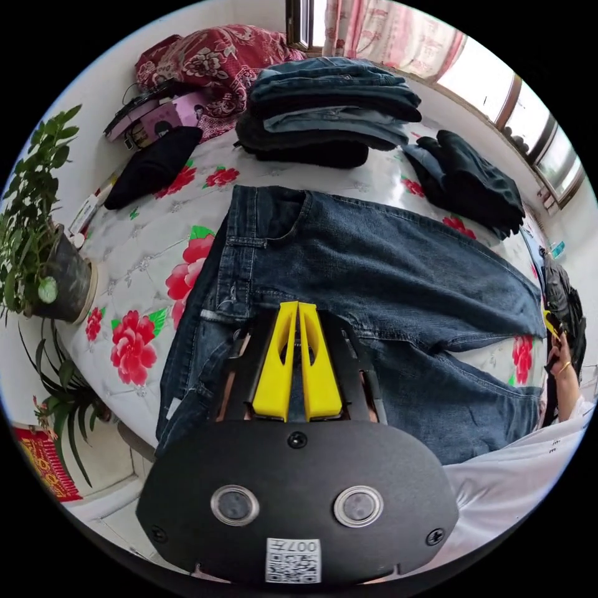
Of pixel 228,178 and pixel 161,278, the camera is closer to pixel 161,278.
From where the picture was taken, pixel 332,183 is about 13.5 in away.
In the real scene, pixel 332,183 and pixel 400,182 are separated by 8.4 in, point to point.
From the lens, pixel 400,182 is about 14.6 in away.
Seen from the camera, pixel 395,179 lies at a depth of 14.6 in.
